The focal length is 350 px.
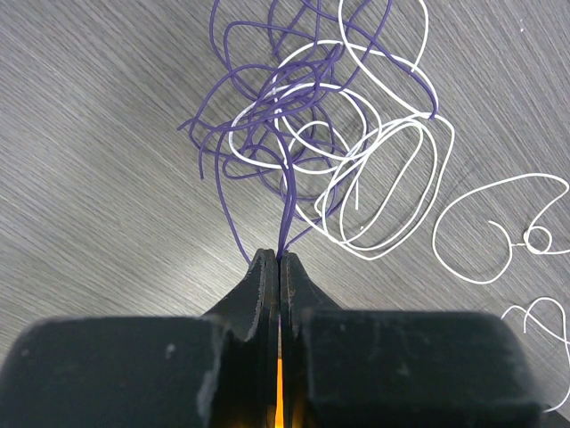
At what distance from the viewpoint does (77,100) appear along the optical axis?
0.199 m

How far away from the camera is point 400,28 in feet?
0.764

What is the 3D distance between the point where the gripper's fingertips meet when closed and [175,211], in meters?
0.108

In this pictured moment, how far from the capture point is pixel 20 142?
7.80 inches

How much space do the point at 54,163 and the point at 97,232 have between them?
4.8cm

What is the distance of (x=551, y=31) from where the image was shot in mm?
261

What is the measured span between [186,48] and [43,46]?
7.6cm

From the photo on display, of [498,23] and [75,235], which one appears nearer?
[75,235]

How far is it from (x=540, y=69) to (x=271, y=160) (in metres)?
0.222

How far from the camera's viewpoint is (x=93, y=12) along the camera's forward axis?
0.625 feet

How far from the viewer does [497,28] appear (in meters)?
0.250

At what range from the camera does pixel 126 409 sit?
29 millimetres

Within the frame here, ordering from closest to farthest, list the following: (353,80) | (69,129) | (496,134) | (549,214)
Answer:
(69,129)
(353,80)
(496,134)
(549,214)

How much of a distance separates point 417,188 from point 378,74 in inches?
3.55

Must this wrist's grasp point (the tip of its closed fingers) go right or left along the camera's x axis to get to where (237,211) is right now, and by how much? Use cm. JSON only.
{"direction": "left", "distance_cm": 3.0}

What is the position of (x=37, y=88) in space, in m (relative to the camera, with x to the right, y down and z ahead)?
(-0.139, -0.071, 0.193)

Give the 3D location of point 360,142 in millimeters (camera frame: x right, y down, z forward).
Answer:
(53, -52, 248)

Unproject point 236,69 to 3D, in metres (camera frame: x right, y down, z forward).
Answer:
(-0.030, -0.090, 0.213)

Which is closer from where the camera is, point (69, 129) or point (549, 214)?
point (69, 129)

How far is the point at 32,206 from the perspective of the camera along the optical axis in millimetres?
208

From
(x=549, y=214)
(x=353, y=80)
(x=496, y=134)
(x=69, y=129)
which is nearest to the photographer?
(x=69, y=129)

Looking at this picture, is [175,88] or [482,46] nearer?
[175,88]

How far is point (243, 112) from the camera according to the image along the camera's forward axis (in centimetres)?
22.3

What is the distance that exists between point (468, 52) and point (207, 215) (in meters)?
0.219

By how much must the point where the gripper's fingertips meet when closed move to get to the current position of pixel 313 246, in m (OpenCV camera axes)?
(0.023, 0.005, 0.111)

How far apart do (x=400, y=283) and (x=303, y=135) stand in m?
0.149

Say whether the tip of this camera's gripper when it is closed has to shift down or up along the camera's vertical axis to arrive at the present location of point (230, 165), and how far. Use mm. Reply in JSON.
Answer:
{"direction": "up", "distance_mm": 51}
